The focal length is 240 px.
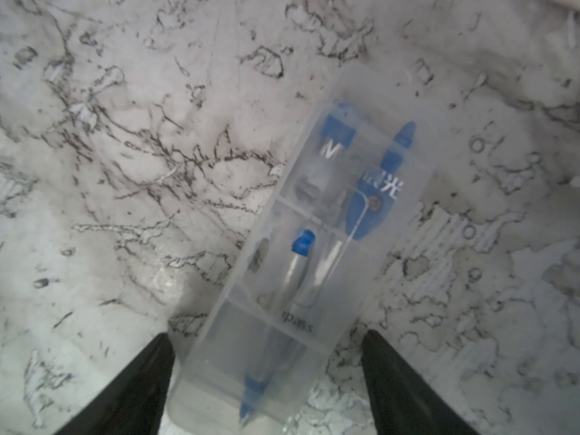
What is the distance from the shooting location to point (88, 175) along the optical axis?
0.272ft

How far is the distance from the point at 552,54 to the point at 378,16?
0.063 metres

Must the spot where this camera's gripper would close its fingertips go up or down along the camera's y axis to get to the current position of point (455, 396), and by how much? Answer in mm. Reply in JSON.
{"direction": "down", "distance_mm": 18}

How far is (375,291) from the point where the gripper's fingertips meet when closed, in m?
0.046

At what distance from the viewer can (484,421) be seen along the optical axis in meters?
0.108

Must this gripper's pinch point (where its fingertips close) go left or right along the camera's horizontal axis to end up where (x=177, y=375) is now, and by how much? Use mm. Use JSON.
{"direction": "left", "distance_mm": 33}

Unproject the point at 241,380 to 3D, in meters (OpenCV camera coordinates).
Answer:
(-0.019, 0.059, 0.096)

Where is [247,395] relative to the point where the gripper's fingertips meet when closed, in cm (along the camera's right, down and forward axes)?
(-0.8, 1.7, 0.0)

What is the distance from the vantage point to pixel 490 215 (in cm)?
9.8

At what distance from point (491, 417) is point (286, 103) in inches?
5.51

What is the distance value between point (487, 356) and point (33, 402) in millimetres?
180

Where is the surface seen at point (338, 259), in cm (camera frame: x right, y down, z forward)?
(1.8, 1.4, 9.4)

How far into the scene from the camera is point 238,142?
8.7cm

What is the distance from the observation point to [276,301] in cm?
9.3

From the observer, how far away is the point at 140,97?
0.082m

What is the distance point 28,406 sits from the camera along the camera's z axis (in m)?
0.089

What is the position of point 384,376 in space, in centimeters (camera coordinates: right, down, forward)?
(2.8, 4.5, 7.8)

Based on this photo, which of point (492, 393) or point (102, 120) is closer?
point (102, 120)

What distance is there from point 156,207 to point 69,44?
0.062 meters

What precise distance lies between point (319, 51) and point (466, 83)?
54 mm

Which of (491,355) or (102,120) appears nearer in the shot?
(102,120)

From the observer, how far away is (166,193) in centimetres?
8.6

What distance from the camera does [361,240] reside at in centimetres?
9.4

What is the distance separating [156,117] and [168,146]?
0.010 m
